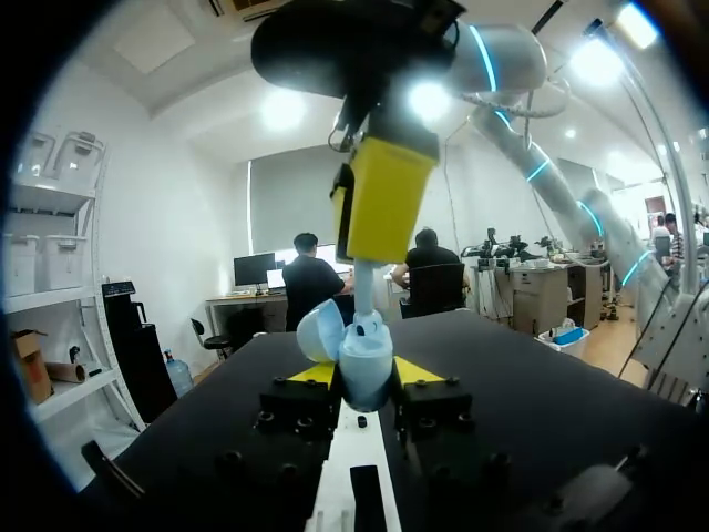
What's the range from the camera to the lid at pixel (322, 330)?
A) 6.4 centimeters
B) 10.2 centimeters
B) 10.2 centimeters
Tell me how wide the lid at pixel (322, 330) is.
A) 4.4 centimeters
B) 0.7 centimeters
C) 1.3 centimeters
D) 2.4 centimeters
D) 2.4 centimeters
